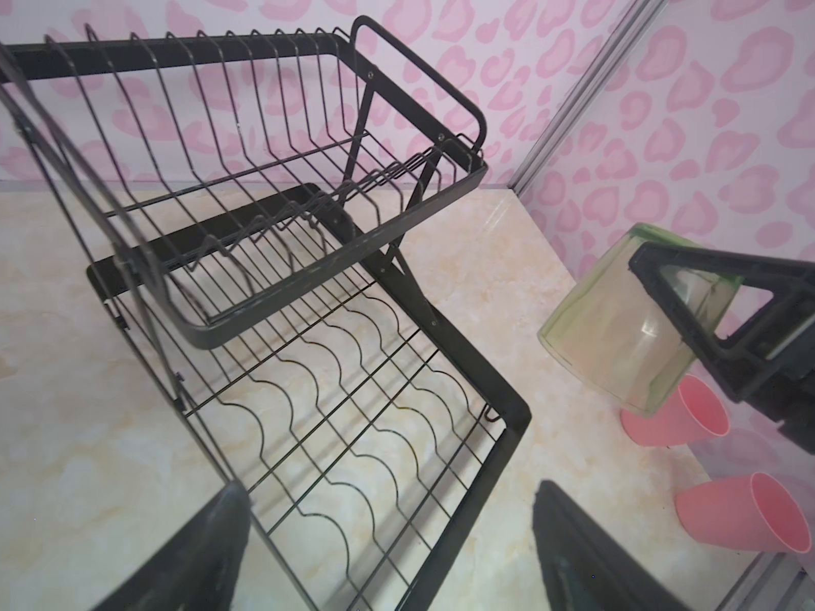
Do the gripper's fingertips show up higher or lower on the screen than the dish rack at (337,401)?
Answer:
lower
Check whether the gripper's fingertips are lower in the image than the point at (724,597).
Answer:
no
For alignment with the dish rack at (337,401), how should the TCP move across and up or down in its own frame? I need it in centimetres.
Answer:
left 5.9 centimetres, down 18.0 centimetres
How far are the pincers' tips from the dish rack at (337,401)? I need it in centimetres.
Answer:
approx. 30.4 centimetres
